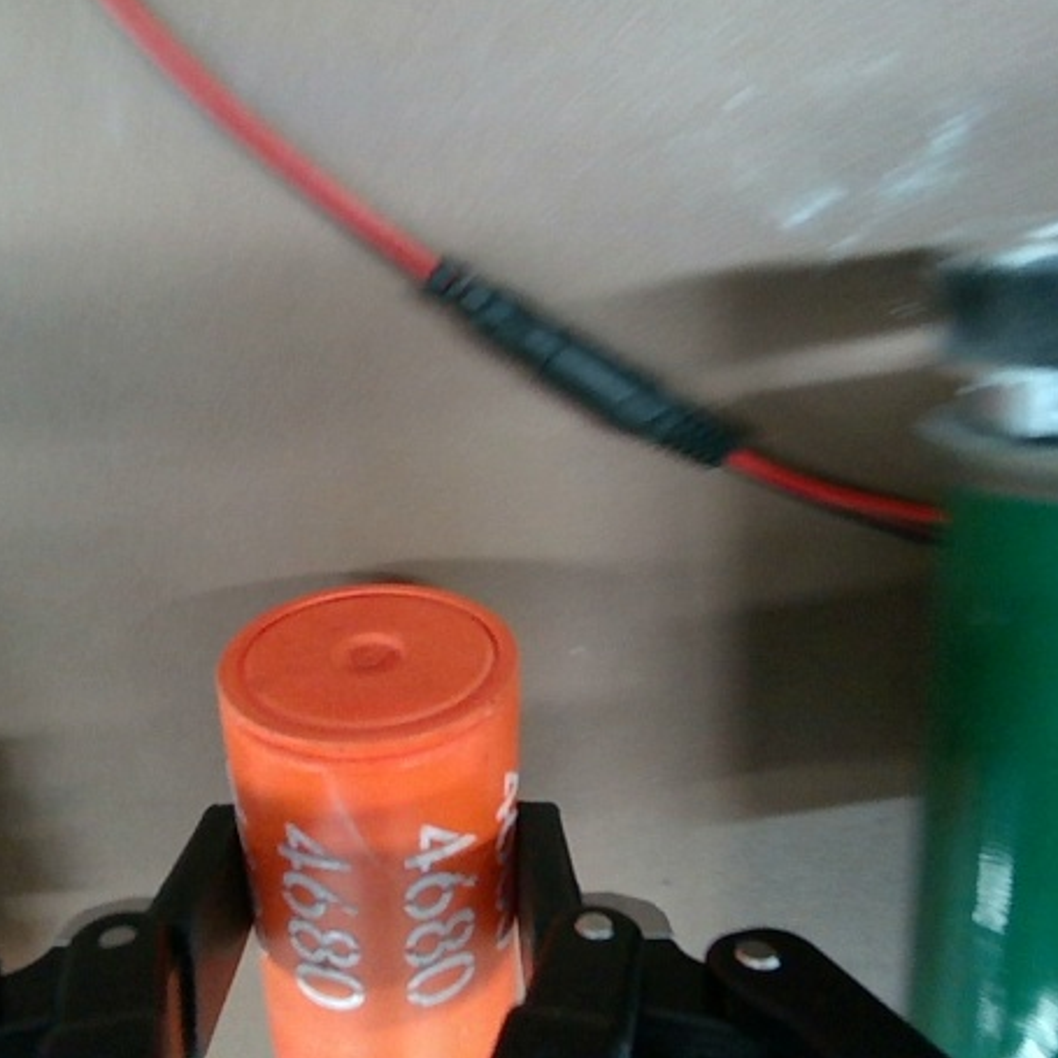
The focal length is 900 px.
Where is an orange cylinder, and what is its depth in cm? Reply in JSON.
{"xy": [368, 698], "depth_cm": 13.6}
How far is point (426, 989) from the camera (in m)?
0.145
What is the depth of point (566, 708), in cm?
18.3
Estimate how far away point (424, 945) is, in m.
0.141
